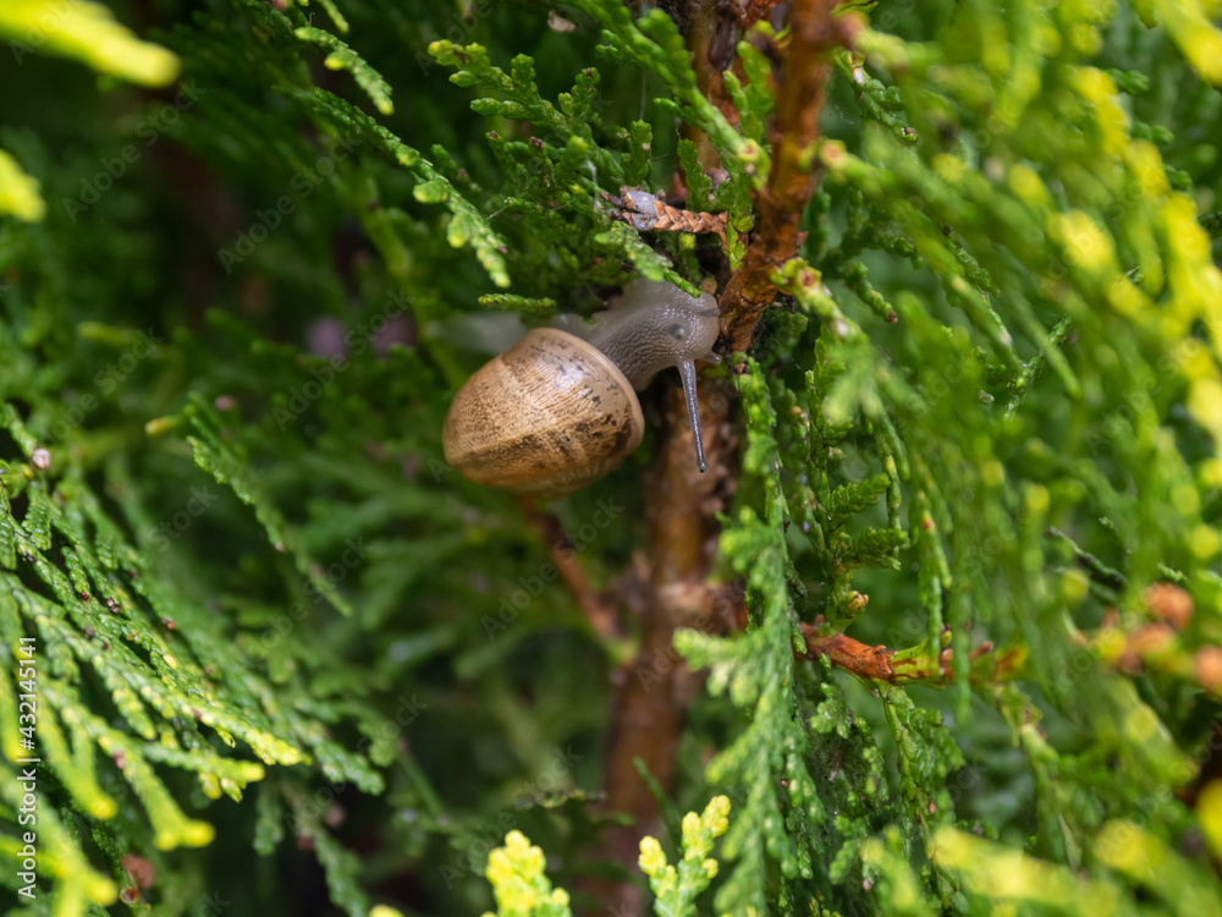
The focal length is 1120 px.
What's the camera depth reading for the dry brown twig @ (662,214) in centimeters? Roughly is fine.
14 cm

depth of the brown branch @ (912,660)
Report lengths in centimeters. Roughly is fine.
14 cm

